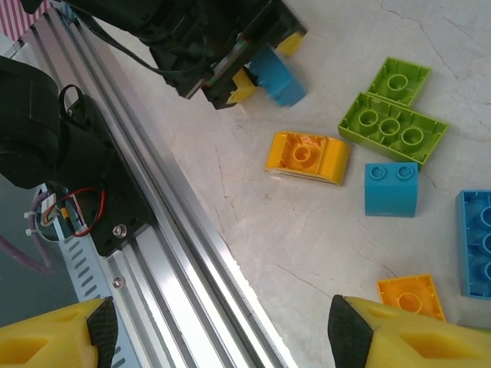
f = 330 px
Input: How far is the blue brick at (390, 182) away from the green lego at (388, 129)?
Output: 1.9 inches
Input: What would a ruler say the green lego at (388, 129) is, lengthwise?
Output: 2.5 inches
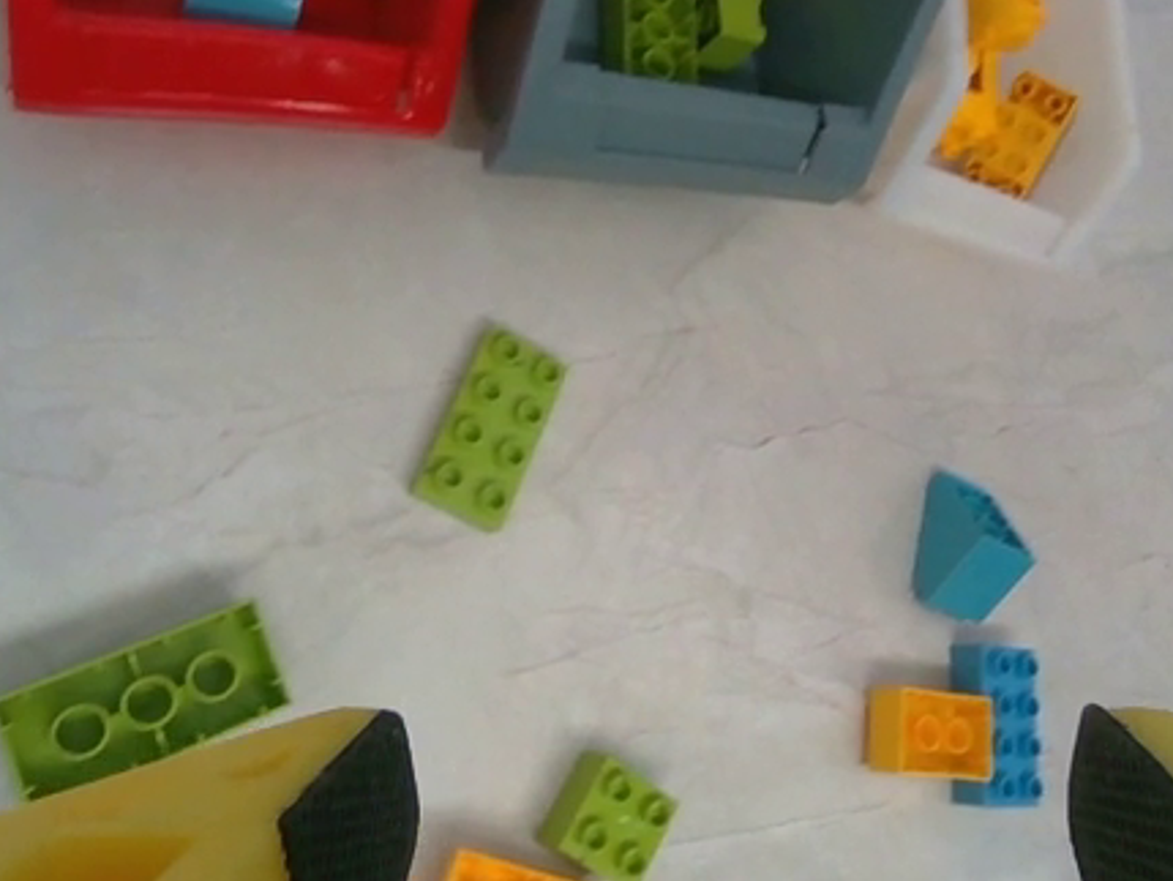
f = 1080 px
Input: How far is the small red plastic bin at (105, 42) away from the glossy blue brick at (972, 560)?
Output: 13.7 inches
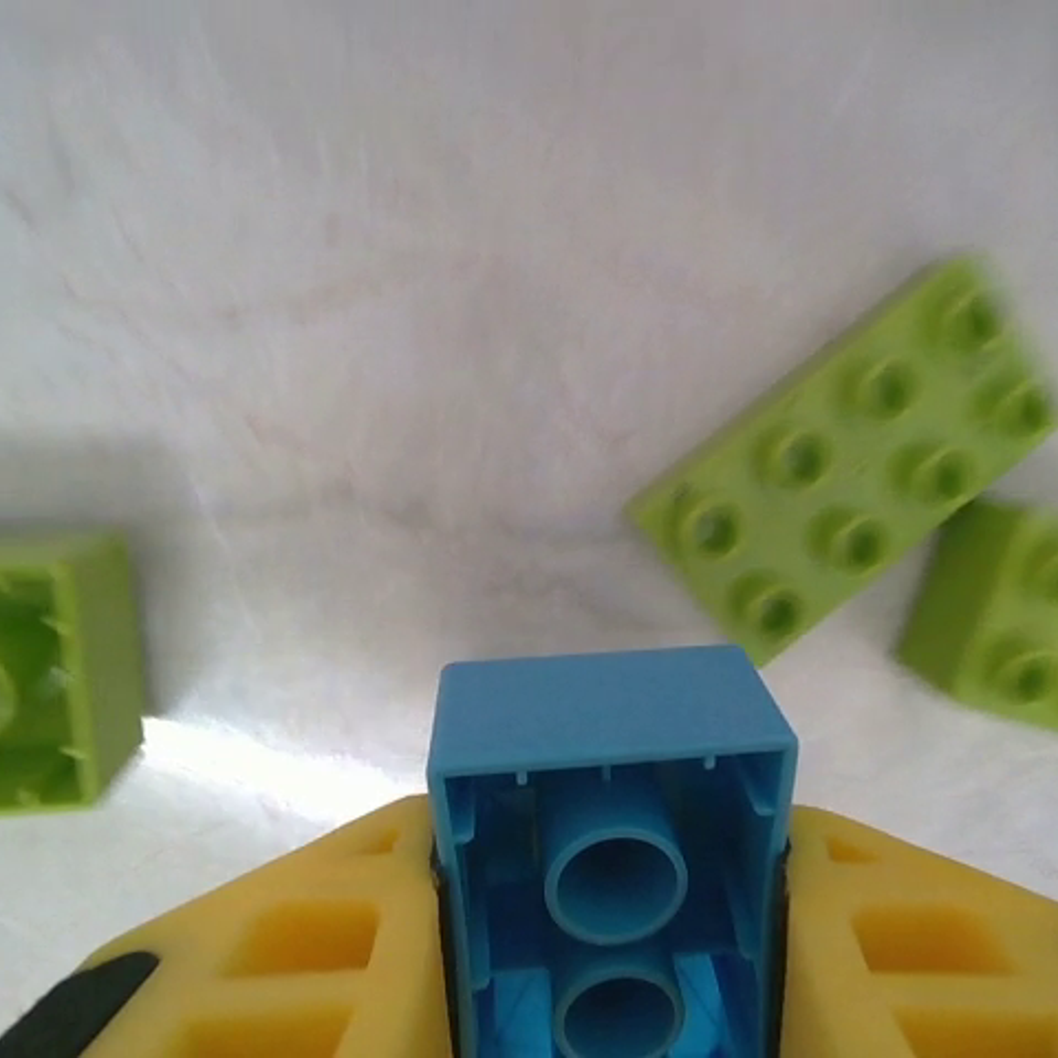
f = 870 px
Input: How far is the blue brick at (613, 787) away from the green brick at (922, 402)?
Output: 3.2 inches
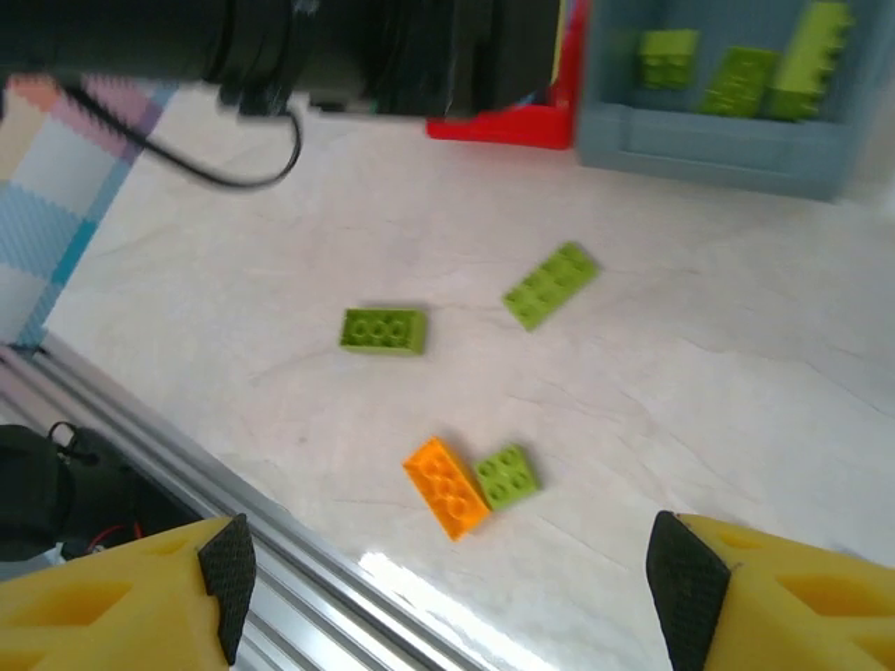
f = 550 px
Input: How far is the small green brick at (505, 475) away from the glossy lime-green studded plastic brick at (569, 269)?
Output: 5.8 inches
